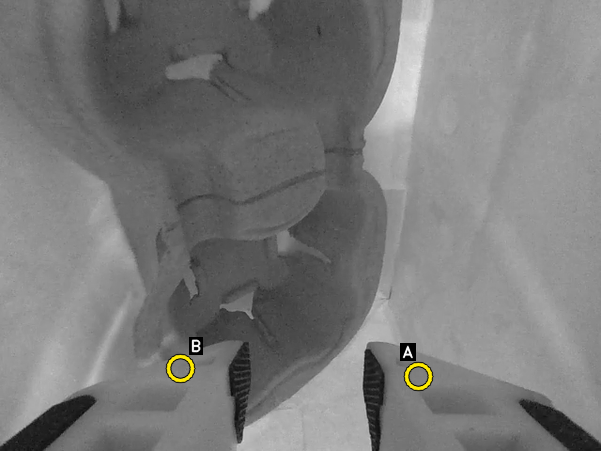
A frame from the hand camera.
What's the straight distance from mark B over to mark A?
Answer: 4.7 cm.
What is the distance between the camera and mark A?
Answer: 7.0 cm.
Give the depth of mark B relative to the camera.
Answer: 7.3 cm.
